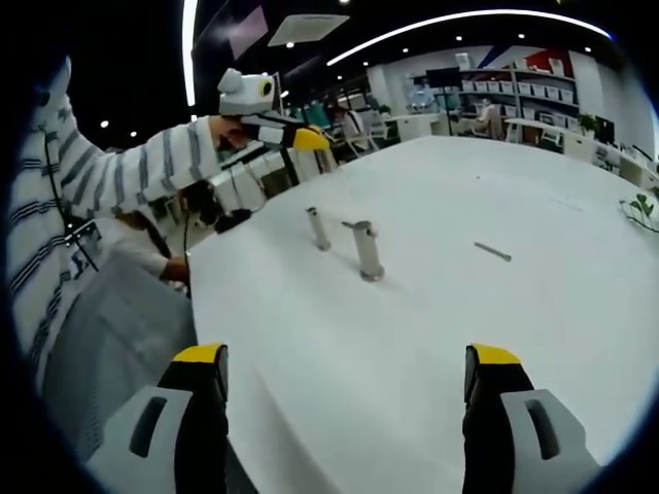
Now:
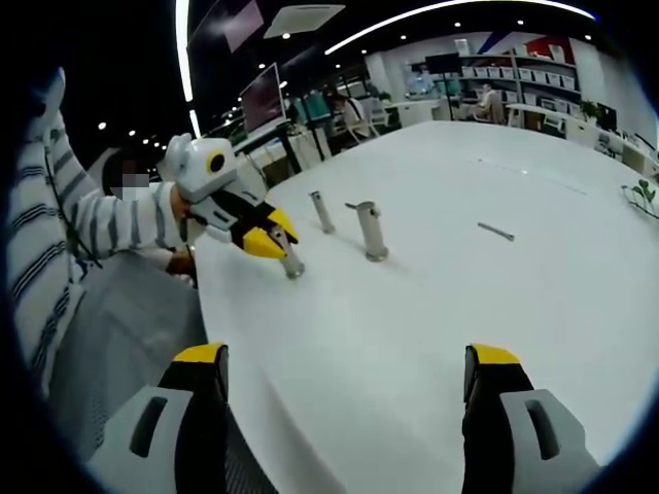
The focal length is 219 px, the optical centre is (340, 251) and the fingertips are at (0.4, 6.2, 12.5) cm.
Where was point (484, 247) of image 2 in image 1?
[480, 267]
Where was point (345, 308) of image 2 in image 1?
[339, 326]
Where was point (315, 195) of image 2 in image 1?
[312, 211]
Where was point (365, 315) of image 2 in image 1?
[358, 335]
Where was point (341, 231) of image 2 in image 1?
[336, 248]
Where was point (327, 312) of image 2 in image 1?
[321, 329]
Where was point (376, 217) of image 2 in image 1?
[372, 237]
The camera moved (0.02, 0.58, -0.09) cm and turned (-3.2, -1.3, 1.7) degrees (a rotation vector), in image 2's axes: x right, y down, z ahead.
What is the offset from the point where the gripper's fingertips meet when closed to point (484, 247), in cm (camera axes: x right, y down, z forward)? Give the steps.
Same point in image 1: (480, 267)
Lens distortion: too large to triangulate
Estimated depth ≈ 20.4 cm
Right of the camera ≈ 15.9 cm
Down from the camera ≈ -0.5 cm
From the fingertips = (right, down, depth) - fingertips = (15.9, -0.5, 20.4) - (0.4, 6.2, 12.5) = (15.5, -6.7, 7.9) cm
If I closed now, would that point be between the fingertips? no
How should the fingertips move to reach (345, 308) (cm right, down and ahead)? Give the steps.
Same point in image 1: (339, 326)
Lens distortion: small
With the camera's turn undone = (339, 326) rotated by (3.2, 1.3, -1.7) degrees = (346, 313)
Shift in y = 313 - 308 = 5 px, too small to triangulate
Estimated depth ≈ 20.4 cm
Right of the camera = (x - centre x) * depth / focal length = (345 - 340) * 20.4 / 219 = 0.5 cm
Down from the camera = (y - centre y) * depth / focal length = (308 - 251) * 20.4 / 219 = 5.3 cm
From the fingertips = (right, down, depth) - fingertips = (0.5, 5.3, 20.4) - (0.4, 6.2, 12.5) = (0.1, -0.9, 7.9) cm
If I closed now, would that point be between the fingertips? no
